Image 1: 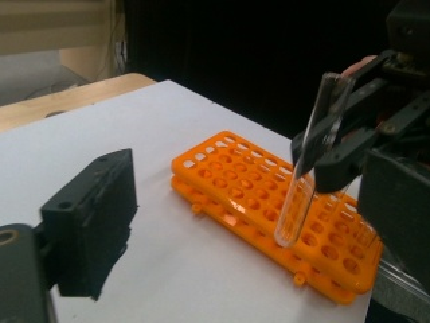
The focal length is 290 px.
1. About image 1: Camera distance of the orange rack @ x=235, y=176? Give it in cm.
35.6 centimetres
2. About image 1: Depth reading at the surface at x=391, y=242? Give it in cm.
8.2 centimetres
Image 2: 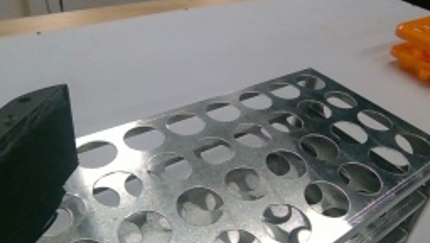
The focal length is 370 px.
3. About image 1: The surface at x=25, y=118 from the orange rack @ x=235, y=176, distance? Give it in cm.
36.6 centimetres
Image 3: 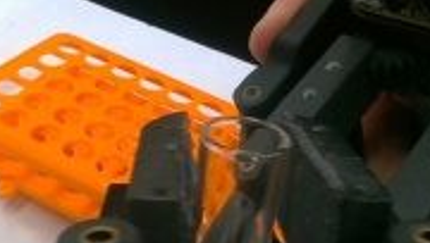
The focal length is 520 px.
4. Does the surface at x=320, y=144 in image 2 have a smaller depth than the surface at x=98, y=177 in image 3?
yes
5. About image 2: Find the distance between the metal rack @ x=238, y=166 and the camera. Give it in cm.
16.4 centimetres
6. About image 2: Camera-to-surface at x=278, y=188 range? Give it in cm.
15.6 centimetres
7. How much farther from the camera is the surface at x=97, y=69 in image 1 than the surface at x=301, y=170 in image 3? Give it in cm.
180.3 centimetres
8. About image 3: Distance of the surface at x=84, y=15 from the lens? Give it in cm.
51.1 centimetres
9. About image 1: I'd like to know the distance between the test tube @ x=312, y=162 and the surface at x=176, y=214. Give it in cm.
22.7 centimetres
